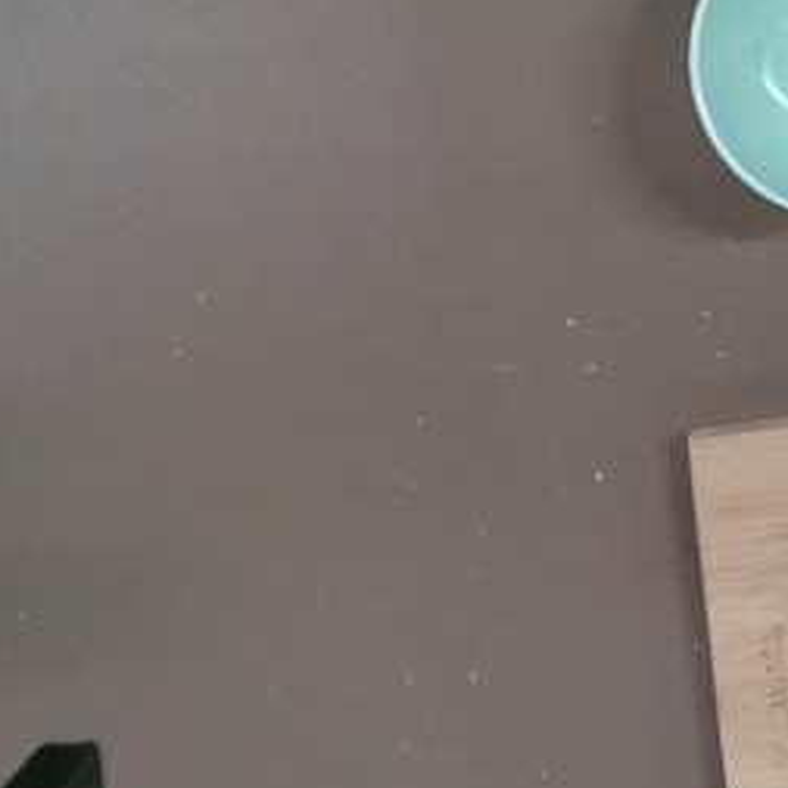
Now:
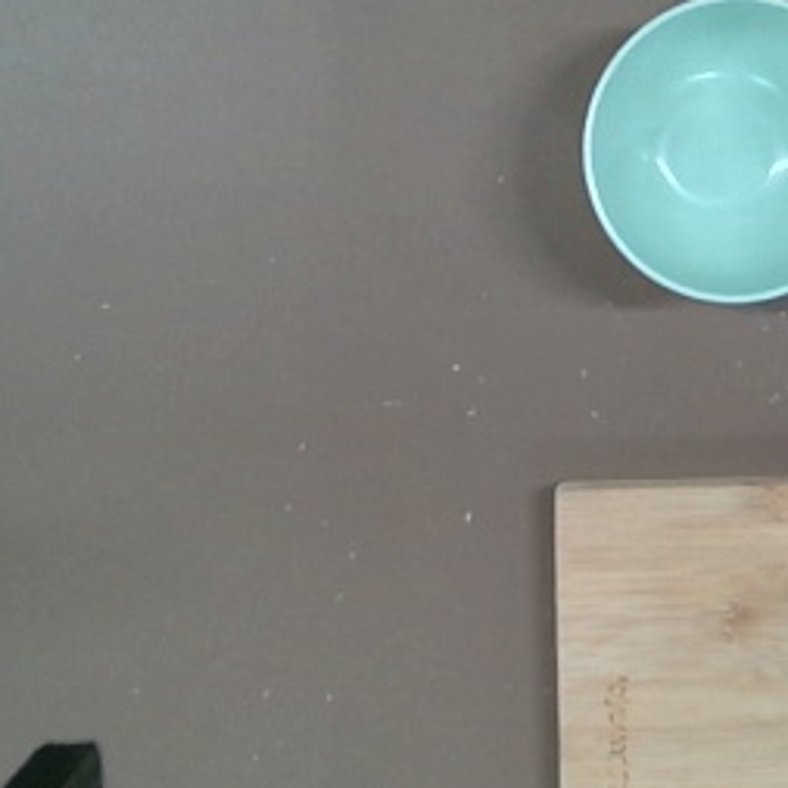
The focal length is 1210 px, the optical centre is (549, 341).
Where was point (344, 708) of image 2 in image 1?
[490, 686]
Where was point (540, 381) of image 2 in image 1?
[660, 326]
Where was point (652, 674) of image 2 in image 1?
out of view
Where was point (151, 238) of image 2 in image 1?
[239, 220]
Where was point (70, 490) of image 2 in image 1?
[185, 490]
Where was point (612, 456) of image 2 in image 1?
[743, 397]
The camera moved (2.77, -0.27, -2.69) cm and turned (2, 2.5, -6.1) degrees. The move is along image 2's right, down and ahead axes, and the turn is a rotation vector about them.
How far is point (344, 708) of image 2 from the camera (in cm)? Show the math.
Same point in image 1: (490, 686)
Lens distortion: small
Without the rotation = (490, 686) rotated by (-2, -2.5, 6.1) degrees = (397, 722)
Shift in x = 397 - 344 = 53 px
Pixels from centre = 397 - 549 = -152 px
Depth = (focal length * move right - pixels from centre * move ahead) / shift = (1210 * 2.77 - (-152) * (-2.69)) / 53 = (3351.7 - 408.88) / 53 = 2942.82 / 53 = 55.5 cm
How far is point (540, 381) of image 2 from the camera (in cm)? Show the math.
Same point in image 1: (660, 326)
Lens distortion: small
Without the rotation = (660, 326) rotated by (-2, -2.5, 6.1) degrees = (606, 377)
Shift in x = 606 - 540 = 66 px
Pixels from centre = 606 - 549 = 57 px
Depth = (focal length * move right - pixels from centre * move ahead) / shift = (1210 * 2.77 - 57 * (-2.69)) / 66 = (3351.7 - (-153.33)) / 66 = 3505.03 / 66 = 53.1 cm
